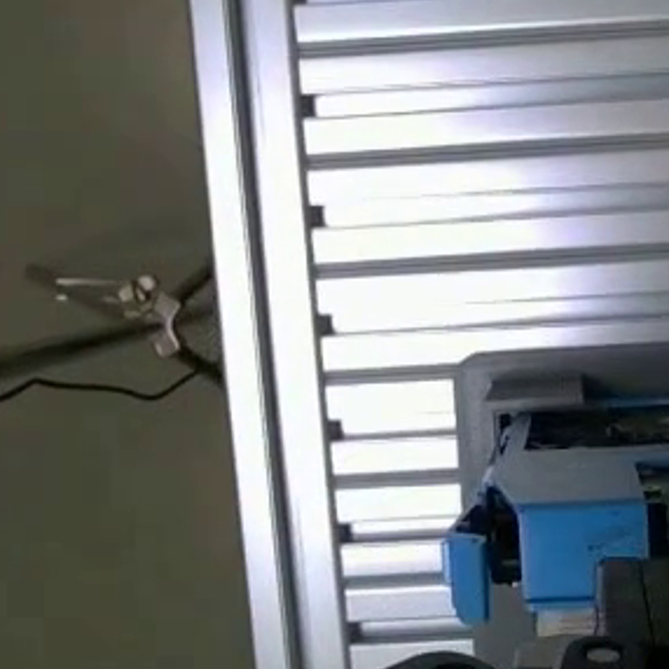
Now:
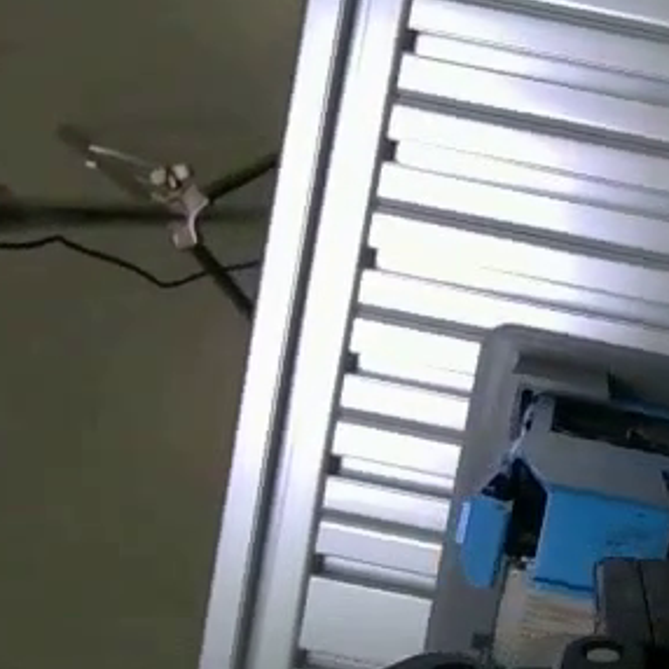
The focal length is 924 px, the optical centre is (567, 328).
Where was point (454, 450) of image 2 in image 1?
[455, 489]
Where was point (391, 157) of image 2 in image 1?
[320, 223]
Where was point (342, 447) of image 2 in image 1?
[348, 514]
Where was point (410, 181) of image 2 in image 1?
[345, 241]
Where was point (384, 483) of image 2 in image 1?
[396, 538]
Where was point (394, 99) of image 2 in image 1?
[307, 166]
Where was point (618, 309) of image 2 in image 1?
[584, 311]
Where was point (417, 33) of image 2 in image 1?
[313, 97]
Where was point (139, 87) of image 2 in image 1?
[87, 211]
